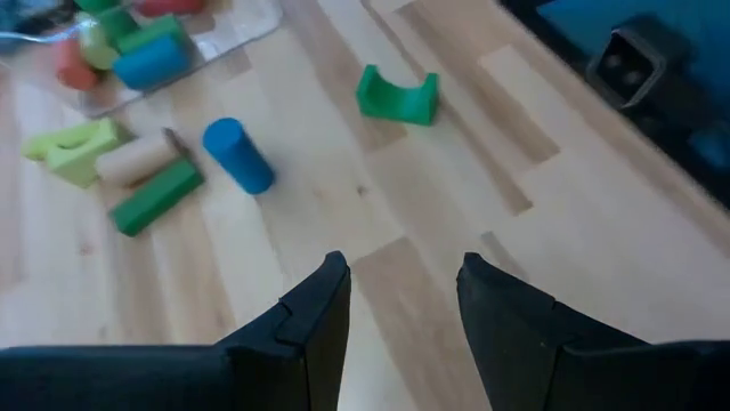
- The blue block at pixel [157, 62] would fall on which page of a book spread, right or left, if the image is printed mirrored?
- right
- Looking from the bottom of the picture upward, is the blue cylinder at pixel [229, 146] seen later than the blue block at pixel [157, 62]?
- no
- Suppose the gripper picks items starting from the bottom of the frame and working up. Which of the blue cylinder at pixel [229, 146] or the blue block at pixel [157, 62] does it pick first?
- the blue cylinder
